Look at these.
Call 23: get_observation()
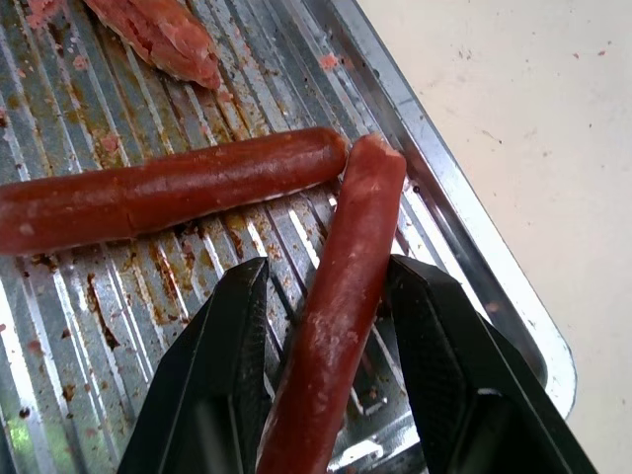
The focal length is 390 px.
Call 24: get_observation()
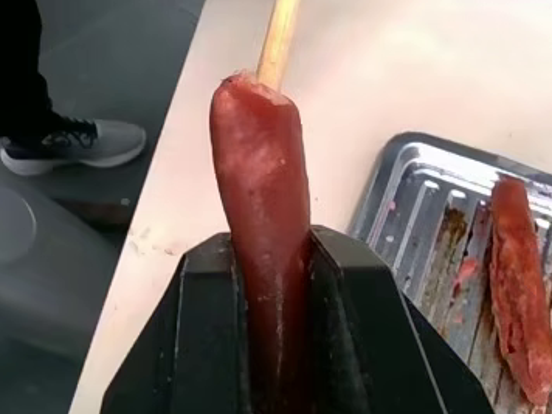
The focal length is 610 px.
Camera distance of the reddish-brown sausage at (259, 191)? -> Approx. 0.084 m.
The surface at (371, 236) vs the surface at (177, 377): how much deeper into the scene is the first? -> Approx. 0.200 m.
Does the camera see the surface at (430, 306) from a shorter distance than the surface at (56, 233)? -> Yes.
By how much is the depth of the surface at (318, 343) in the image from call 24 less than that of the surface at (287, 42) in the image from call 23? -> 0.063 m.
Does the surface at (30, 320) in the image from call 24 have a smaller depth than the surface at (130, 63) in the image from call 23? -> No.
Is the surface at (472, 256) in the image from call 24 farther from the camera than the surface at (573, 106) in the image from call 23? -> Yes.
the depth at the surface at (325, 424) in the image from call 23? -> Approx. 0.089 m.
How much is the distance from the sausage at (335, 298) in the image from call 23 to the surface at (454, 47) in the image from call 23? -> Approx. 0.125 m.
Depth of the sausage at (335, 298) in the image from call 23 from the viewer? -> Approx. 0.097 m.
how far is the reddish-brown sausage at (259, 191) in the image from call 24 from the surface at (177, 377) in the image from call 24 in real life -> Approx. 0.031 m.
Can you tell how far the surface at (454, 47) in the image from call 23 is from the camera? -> Approx. 0.160 m.
